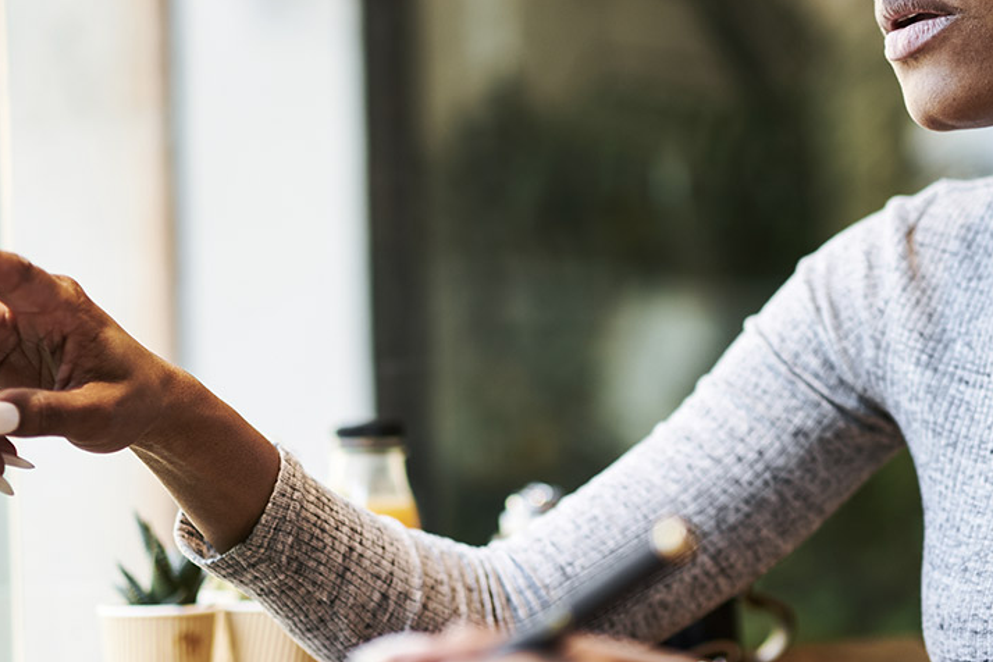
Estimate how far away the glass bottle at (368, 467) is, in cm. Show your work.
Edge pixels: (379, 419), (380, 515)
True size: about 8.4 cm
Apparent size = sqrt((380 - 379)^2 + (515 - 419)^2) = 96 px
Focal length: about 1620 px
Depth = focal length * true size / apparent size = 1620 * 8.4 / 96 = 141.8 cm
